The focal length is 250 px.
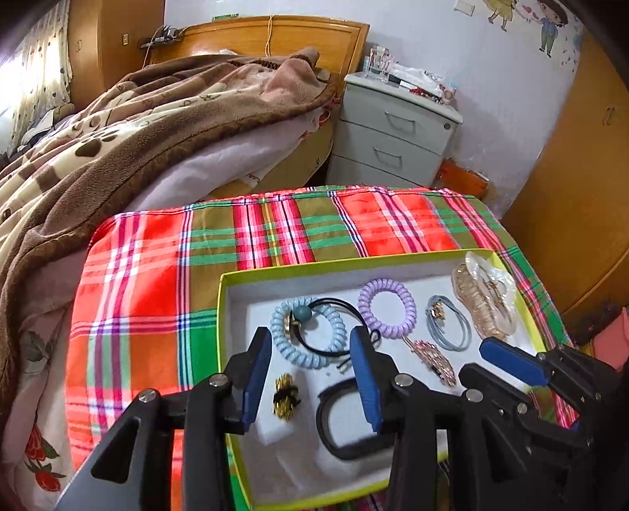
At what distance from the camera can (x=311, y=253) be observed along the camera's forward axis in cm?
21.6

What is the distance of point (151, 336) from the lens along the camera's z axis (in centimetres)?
14.3

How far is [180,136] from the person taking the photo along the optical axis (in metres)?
0.346

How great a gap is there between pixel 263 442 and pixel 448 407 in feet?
0.369

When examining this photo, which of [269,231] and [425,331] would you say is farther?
[269,231]

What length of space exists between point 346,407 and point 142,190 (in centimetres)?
37.7

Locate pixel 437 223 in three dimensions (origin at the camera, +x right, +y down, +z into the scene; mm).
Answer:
(156, -42, 280)

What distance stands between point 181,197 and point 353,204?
0.265 meters

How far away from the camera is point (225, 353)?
0.430 ft

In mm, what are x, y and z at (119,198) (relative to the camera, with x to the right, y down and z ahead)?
(-282, -89, 267)

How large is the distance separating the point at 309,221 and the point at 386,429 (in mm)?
203

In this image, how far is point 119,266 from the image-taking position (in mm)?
172

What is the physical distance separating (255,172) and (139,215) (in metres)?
0.335

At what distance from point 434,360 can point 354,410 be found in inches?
2.99

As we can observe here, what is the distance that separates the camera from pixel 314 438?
4.77 inches

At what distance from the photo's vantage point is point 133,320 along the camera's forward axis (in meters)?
0.144

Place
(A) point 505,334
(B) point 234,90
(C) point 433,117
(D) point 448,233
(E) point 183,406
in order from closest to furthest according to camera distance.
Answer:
1. (E) point 183,406
2. (A) point 505,334
3. (D) point 448,233
4. (C) point 433,117
5. (B) point 234,90

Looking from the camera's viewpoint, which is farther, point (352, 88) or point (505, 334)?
point (352, 88)

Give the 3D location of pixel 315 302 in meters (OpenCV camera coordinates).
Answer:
(0.001, 0.034, 0.174)

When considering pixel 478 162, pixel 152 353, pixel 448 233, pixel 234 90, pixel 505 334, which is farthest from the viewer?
pixel 478 162

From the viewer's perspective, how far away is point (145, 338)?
0.141 meters

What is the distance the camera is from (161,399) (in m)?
0.063

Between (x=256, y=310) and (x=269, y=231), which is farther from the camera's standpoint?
(x=269, y=231)
